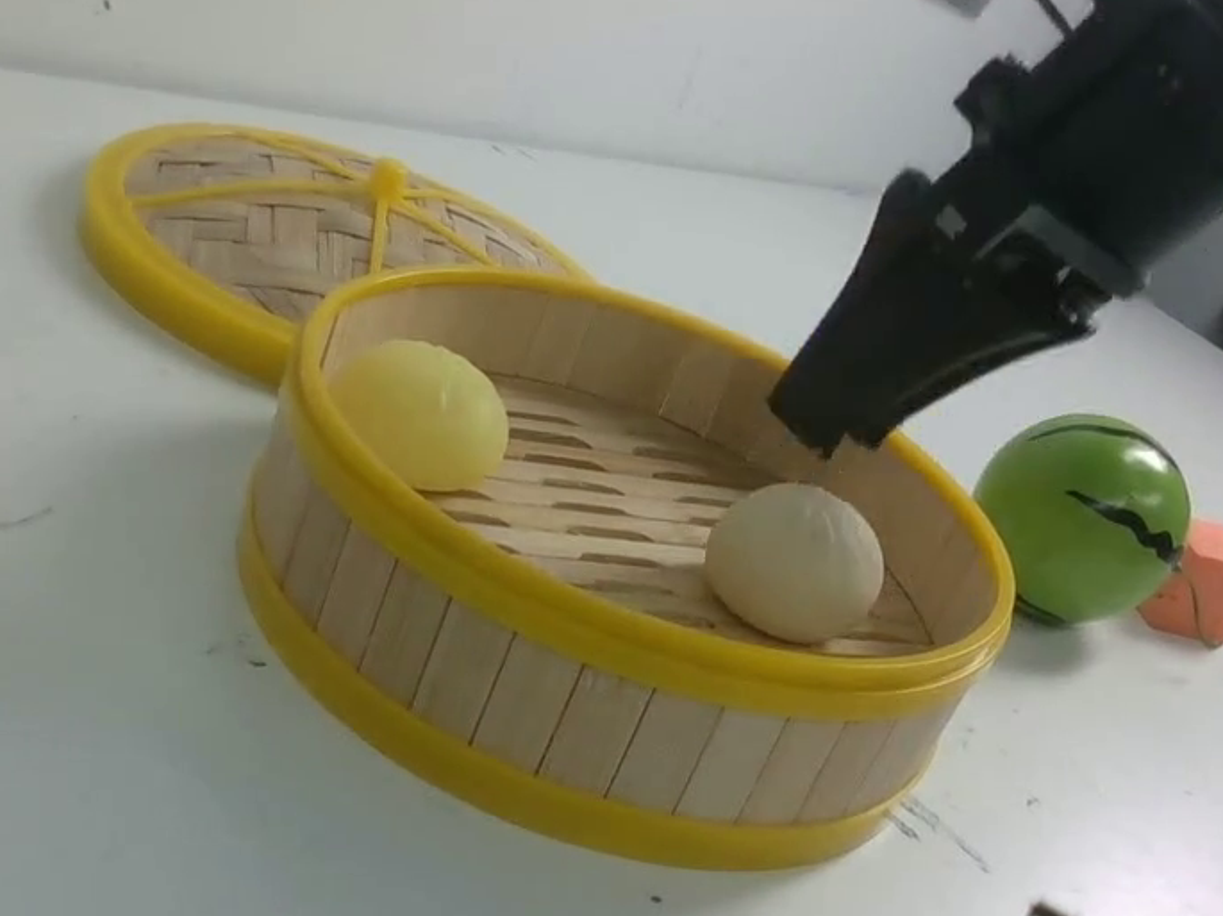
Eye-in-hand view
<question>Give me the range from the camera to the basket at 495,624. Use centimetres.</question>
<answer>39.2</answer>
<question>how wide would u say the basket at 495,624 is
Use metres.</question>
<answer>0.197</answer>
